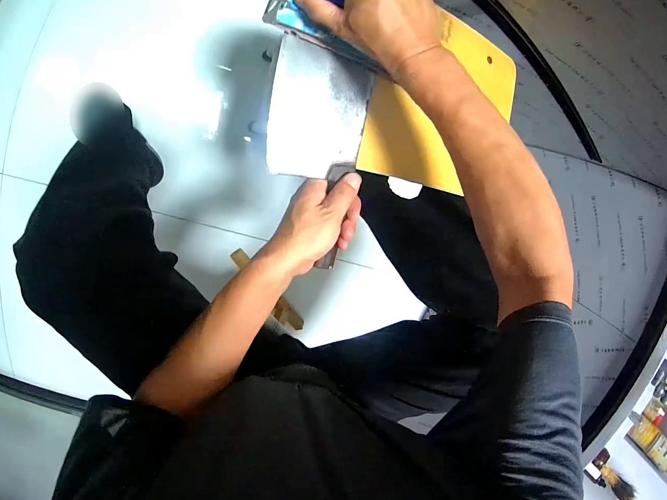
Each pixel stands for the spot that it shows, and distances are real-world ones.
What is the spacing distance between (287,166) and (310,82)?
9.4 centimetres

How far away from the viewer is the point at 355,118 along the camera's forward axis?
1.100ft

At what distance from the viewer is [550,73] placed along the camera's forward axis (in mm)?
418

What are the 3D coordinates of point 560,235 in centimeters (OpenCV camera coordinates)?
(19.3, -1.3, 21.8)

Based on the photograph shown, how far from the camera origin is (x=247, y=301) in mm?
314

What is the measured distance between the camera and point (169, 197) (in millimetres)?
670

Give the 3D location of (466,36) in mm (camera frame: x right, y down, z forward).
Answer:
(201, -307, 354)

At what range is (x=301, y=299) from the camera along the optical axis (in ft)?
3.27

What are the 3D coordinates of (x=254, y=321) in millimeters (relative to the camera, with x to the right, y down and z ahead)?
(-84, 77, 330)

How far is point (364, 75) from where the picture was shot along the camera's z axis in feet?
1.05

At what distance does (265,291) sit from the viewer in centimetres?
32.0

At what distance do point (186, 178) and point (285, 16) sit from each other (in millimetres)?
512

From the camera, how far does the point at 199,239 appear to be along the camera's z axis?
2.458 feet

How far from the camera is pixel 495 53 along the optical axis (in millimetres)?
382

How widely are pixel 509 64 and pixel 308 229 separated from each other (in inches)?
17.22
